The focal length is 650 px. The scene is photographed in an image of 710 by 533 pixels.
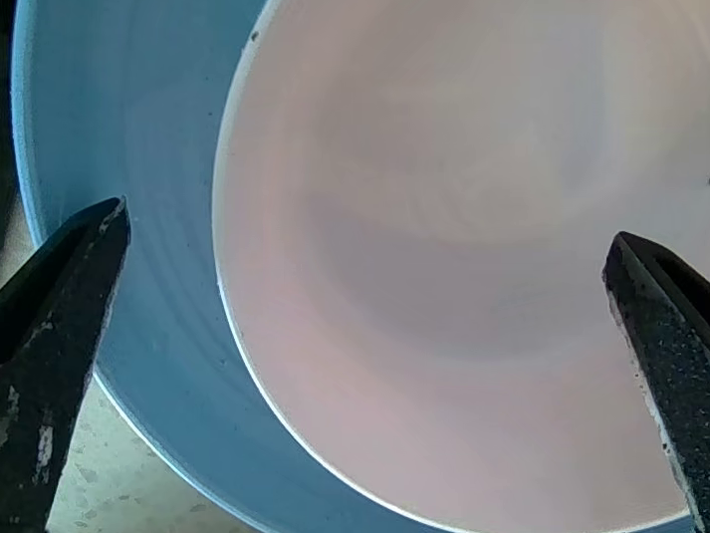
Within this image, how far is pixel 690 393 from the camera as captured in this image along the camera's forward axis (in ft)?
0.308

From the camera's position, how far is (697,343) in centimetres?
9.1

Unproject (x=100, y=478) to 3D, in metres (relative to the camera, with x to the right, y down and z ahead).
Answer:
(-0.060, 0.050, 0.148)

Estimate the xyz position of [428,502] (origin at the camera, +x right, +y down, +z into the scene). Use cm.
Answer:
(1.4, 4.7, 13.1)

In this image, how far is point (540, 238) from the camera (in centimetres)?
15.5

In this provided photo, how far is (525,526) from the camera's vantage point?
0.139m

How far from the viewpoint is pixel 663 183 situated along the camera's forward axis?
0.157 meters

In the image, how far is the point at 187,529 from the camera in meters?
0.158

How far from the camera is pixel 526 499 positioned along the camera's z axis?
14.1 cm

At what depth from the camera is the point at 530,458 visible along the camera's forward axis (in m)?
0.144

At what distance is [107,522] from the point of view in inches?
6.00
